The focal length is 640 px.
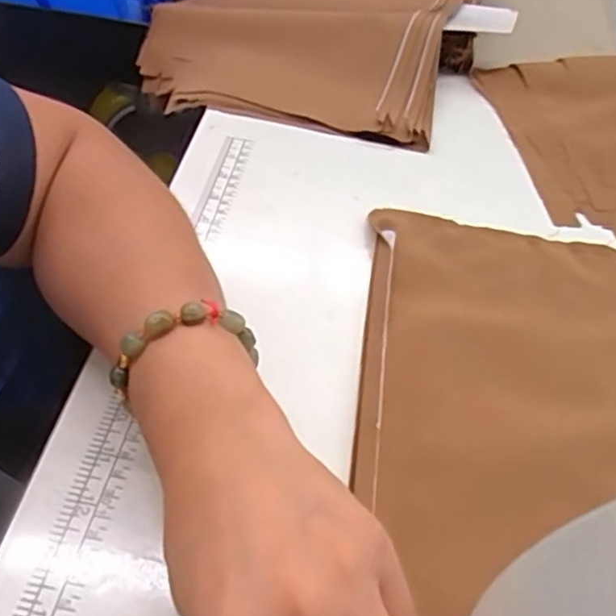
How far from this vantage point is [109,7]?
61.5 cm

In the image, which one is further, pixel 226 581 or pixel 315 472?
pixel 315 472

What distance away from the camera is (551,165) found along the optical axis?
19.84 inches

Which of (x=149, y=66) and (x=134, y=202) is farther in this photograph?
(x=149, y=66)

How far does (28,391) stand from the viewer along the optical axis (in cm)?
90.1

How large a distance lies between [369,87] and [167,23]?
200mm

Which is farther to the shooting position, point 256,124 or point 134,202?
point 256,124

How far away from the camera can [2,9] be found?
2.020 ft

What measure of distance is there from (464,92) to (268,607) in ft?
1.651

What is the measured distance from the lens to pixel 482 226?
1.483ft

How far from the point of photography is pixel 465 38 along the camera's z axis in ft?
1.868

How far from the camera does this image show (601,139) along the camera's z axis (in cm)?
51.6

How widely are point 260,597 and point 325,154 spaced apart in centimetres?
36.5

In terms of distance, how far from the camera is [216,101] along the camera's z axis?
524mm

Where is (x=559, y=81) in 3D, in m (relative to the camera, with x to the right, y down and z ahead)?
(0.229, -0.206, 0.571)

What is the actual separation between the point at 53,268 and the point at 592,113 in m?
0.448

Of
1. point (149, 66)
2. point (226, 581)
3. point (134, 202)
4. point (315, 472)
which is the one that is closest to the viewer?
point (226, 581)

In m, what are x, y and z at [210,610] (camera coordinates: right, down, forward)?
(-0.031, 0.095, 0.203)

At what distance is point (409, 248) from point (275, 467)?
228 mm

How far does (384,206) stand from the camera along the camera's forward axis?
0.452 m

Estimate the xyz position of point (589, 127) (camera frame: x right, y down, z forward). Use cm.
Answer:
(23.5, -15.0, 52.5)

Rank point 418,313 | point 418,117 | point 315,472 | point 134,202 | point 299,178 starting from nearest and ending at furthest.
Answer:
point 315,472, point 134,202, point 418,313, point 299,178, point 418,117

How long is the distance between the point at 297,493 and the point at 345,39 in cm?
46.4
